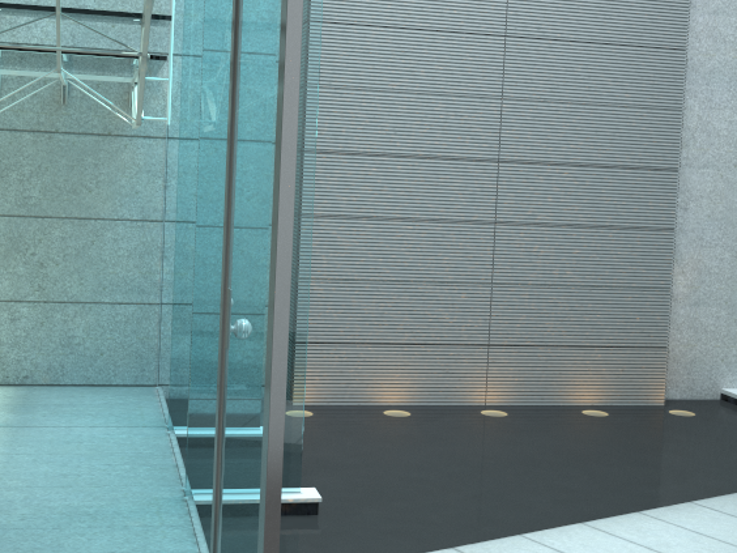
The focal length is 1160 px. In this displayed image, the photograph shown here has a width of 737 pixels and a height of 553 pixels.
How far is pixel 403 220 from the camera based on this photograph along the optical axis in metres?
5.71

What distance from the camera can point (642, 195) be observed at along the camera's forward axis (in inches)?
236

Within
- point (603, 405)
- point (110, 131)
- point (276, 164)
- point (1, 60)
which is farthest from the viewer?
point (603, 405)

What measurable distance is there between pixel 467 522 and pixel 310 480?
69 centimetres

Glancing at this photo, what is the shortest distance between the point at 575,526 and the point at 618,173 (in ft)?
8.70

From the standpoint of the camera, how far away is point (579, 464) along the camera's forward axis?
4784 millimetres

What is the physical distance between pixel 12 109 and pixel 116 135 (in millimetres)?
493

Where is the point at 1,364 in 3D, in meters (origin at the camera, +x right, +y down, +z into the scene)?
(-1.74, 0.41, 5.50)

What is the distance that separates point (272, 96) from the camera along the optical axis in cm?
217

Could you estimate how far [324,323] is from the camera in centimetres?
568

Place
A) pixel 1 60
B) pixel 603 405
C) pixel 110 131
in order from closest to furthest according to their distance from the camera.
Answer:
pixel 1 60, pixel 110 131, pixel 603 405

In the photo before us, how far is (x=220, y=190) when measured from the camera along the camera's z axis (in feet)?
10.1

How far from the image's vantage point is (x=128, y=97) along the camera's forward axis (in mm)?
5512

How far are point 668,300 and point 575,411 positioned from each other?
2.57 ft

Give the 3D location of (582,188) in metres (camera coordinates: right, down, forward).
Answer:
(1.09, -0.45, 5.91)

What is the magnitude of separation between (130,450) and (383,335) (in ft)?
5.56

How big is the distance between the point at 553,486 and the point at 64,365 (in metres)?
2.47

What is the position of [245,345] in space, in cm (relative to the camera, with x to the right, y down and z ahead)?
(-26, 15, 245)

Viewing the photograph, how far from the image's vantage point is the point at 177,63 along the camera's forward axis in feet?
16.2

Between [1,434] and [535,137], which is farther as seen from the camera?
[535,137]

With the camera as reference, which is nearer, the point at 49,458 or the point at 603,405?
the point at 49,458

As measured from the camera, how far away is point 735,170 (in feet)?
20.7

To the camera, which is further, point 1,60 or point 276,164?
point 1,60
